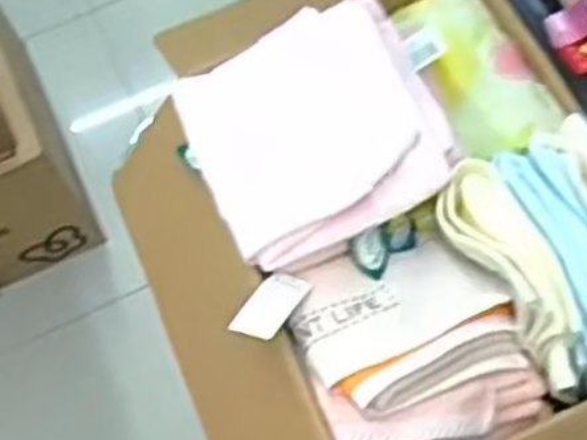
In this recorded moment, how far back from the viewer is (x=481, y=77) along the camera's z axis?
2.710ft

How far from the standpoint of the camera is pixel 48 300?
164.9cm

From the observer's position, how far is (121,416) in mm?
1497

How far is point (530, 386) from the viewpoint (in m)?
0.722

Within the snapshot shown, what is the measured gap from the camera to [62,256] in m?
1.622

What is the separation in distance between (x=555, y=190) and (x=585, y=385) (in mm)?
154

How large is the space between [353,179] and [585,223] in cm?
18.3

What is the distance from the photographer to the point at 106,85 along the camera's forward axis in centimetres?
199.8

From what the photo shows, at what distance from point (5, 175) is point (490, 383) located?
2.991ft

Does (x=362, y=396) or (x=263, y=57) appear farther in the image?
(x=263, y=57)

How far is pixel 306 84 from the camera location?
2.568 ft

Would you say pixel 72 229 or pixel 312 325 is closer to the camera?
pixel 312 325

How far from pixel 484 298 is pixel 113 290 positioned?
1057 millimetres

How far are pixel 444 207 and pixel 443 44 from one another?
16.4 centimetres

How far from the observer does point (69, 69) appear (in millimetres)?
1964

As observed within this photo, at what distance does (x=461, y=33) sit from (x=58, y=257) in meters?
0.995

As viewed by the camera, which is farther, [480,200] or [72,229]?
[72,229]

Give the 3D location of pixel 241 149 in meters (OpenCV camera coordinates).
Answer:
(-0.043, -0.059, 0.773)

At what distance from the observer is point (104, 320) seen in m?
1.581

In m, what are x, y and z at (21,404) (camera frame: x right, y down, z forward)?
(-0.443, 0.302, 1.524)

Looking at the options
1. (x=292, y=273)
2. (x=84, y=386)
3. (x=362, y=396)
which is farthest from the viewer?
(x=84, y=386)

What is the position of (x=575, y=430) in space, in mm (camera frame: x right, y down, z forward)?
(217, 161, 701)

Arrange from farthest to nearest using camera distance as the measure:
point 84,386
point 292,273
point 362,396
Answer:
point 84,386 > point 292,273 > point 362,396
